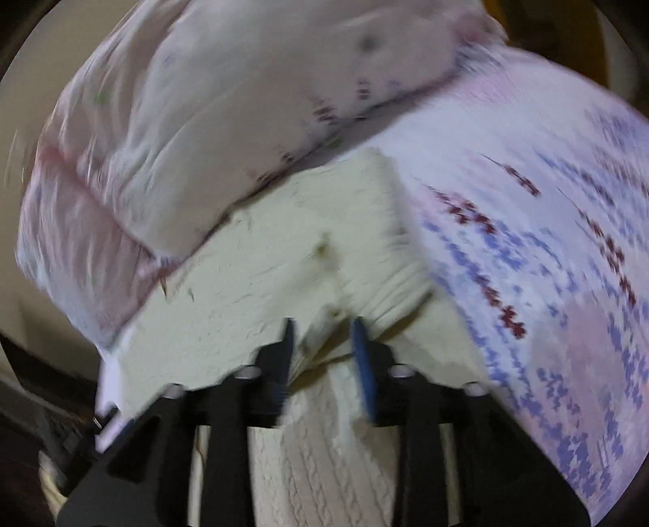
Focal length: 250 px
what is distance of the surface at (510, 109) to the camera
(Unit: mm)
around 155 mm
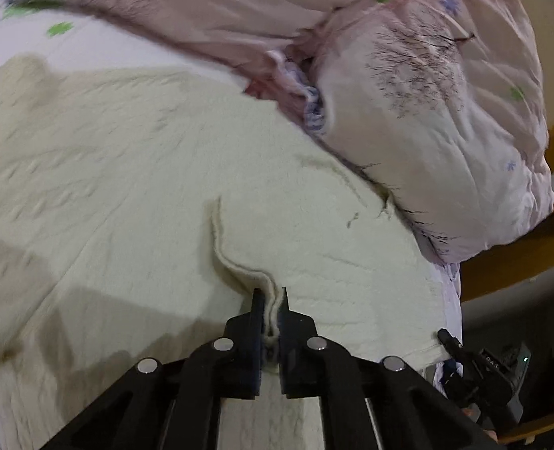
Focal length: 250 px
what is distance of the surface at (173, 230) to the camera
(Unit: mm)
around 114 mm
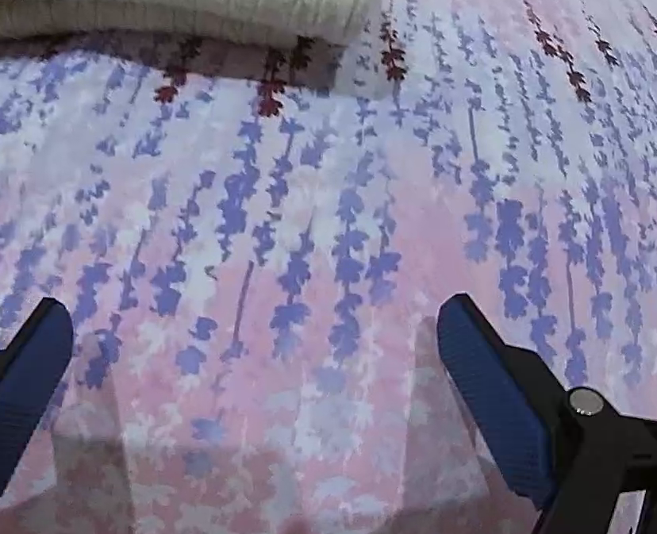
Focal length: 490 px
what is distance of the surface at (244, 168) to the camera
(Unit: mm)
around 145 mm
